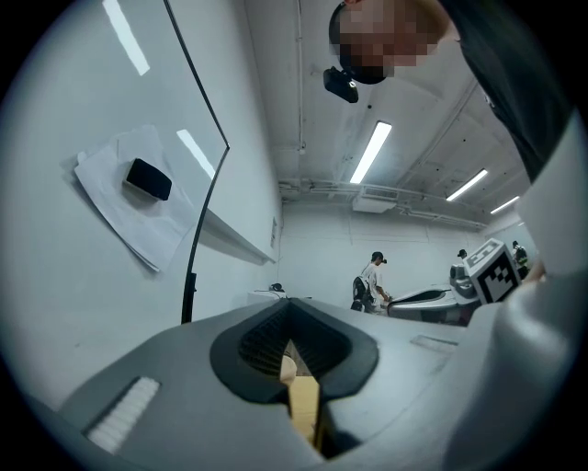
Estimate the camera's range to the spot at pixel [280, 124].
1.749 meters
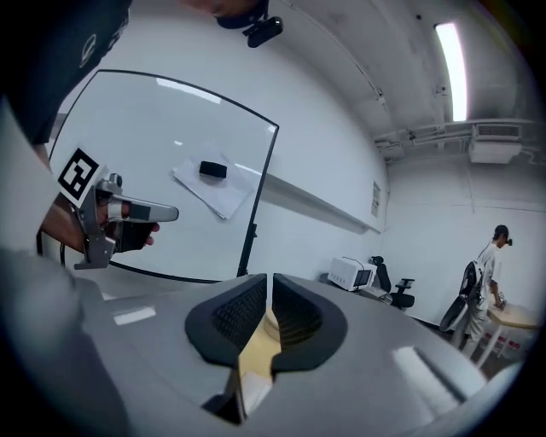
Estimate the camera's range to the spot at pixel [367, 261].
2.149 meters
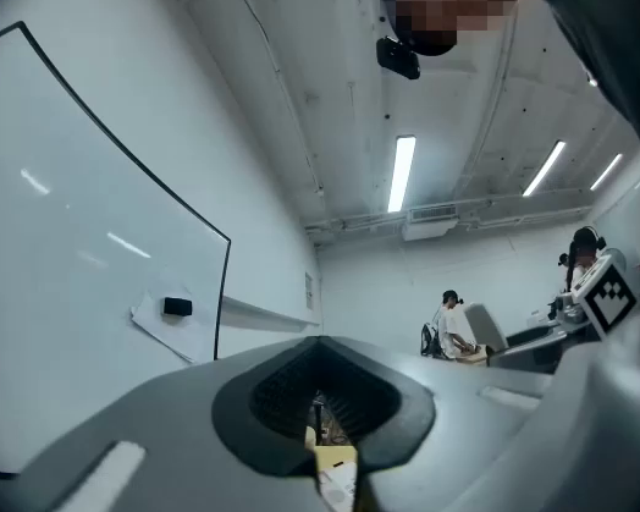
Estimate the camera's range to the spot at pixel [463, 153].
2.174 meters
